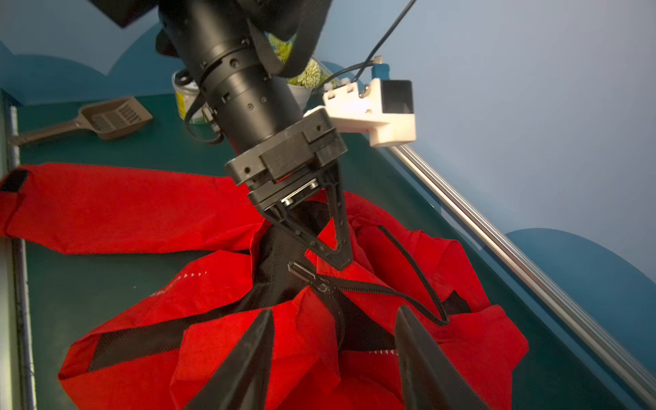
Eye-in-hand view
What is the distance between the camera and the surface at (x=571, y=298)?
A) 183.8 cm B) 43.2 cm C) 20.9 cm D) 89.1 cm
B
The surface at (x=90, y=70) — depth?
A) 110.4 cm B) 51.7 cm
B
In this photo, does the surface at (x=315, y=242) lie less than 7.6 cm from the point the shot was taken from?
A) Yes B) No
B
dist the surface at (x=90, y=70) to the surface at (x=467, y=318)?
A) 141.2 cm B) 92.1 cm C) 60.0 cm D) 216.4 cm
B
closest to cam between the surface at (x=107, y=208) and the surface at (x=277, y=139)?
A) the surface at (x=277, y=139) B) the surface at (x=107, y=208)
A
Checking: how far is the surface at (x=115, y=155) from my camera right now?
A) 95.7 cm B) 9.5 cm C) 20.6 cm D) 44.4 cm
D
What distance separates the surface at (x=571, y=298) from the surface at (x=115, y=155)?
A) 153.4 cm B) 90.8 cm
B
